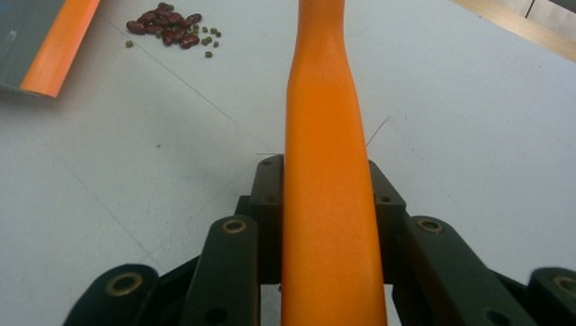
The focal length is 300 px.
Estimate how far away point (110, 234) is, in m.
0.154
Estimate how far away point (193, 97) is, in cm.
20.9
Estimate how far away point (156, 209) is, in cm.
16.4
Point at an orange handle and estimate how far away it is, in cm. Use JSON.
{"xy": [333, 288], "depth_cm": 6.4}
